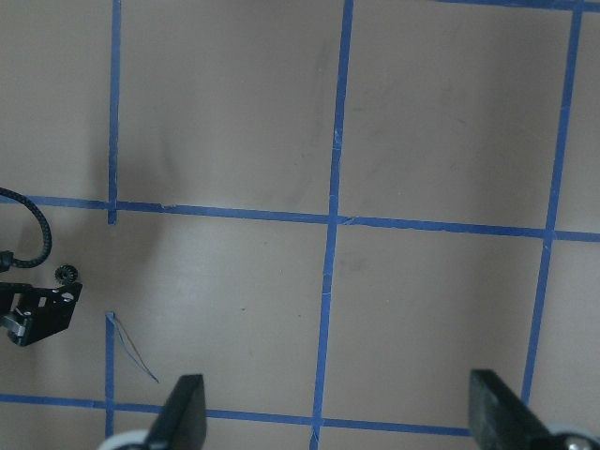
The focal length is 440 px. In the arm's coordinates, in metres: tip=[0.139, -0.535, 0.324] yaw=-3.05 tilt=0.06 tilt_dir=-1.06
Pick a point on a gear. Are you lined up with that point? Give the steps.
Gear: at (66, 274)
Spot straight below the gripper: (321, 259)
Error right in the image ≈ -0.289 m
Error up in the image ≈ -0.011 m
Image right, in the arm's axes = (cos(yaw), sin(yaw)) = (cos(-3.05), sin(-3.05)) = (-0.996, -0.091)
Image up, in the arm's axes = (-sin(yaw), cos(yaw)) = (0.091, -0.996)
Move = error right * image right + error up * image up = -0.289 * (-0.996, -0.091) + (-0.011) * (0.091, -0.996) = (0.287, 0.037) m
New position = tip + move = (0.139, -0.535) + (0.287, 0.037) = (0.426, -0.498) m
Distance to move = sqrt(0.287^2 + 0.037^2) = 0.289 m
Lined up (within 0.02 m)? 0.289 >= 0.02, so no
